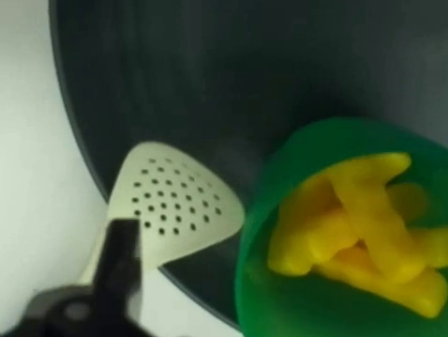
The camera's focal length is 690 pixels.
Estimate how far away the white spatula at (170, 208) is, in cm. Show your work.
Real span: about 3.9 cm
Edges: (127, 155), (204, 249)
Apparent span = sqrt((204 - 127)^2 + (249 - 155)^2) = 122 px
Distance = focal length * real span / apparent span = 690 * 3.9 / 122 = 22.1 cm
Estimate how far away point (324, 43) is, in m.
0.24
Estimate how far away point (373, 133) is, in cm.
21.5
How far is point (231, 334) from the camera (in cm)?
28.1
